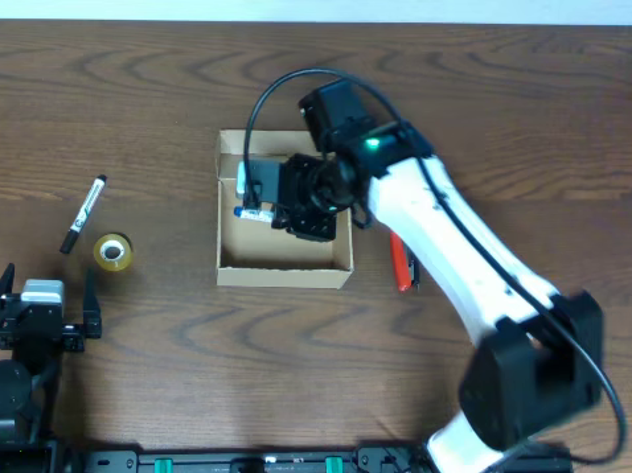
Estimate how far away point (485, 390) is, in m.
0.465
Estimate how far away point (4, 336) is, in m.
0.696
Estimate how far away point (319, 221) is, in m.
0.730
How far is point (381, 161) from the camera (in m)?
0.552
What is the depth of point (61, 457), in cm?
66.0
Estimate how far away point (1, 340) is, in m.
0.707
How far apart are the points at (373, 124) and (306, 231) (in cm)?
15.3
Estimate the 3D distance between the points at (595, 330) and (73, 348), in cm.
54.8
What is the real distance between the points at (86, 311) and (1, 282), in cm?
10.9
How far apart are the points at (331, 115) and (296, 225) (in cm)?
14.4
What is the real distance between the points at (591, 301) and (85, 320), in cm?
52.7
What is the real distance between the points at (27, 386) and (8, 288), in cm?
19.4
